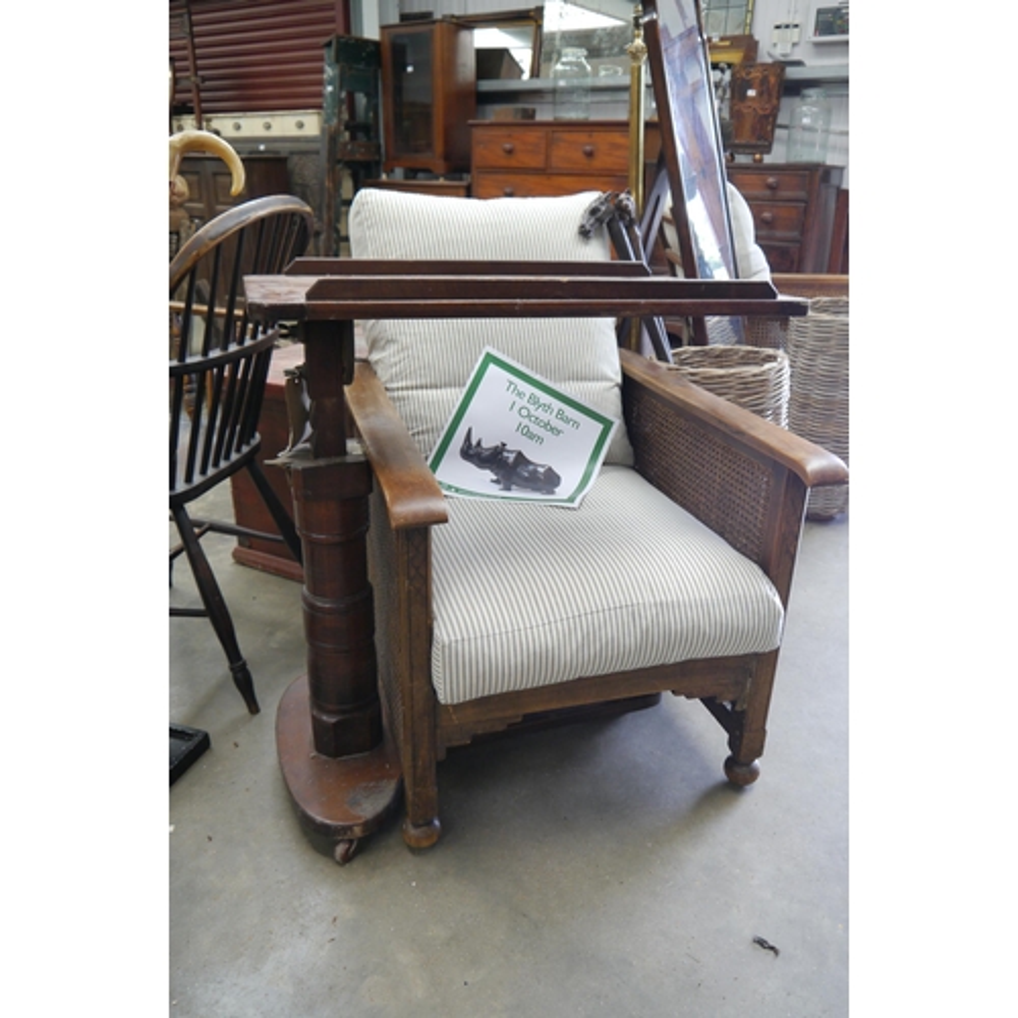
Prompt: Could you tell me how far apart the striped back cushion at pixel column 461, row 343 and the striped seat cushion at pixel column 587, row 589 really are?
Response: About 1.9 ft.

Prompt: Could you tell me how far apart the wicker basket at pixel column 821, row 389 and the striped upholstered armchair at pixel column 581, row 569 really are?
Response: About 4.8 ft.

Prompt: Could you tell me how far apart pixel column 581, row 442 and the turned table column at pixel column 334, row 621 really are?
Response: About 1.9 ft.

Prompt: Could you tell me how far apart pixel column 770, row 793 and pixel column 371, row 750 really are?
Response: About 2.3 ft.

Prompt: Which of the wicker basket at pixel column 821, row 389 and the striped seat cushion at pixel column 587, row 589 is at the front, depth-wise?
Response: The striped seat cushion.

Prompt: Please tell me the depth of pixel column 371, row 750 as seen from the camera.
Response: About 6.0 ft.

